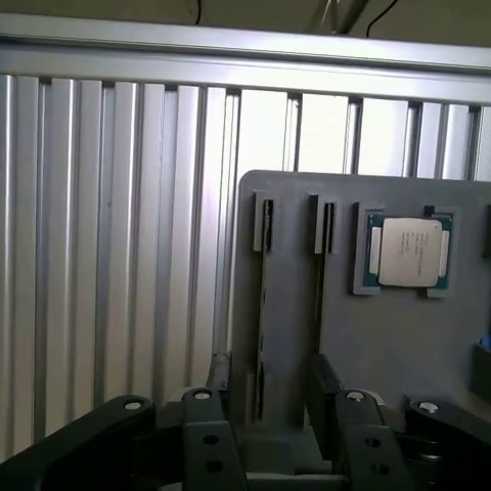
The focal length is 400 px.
The breadth of the processor chip near [411, 253] is about 3.9 cm.
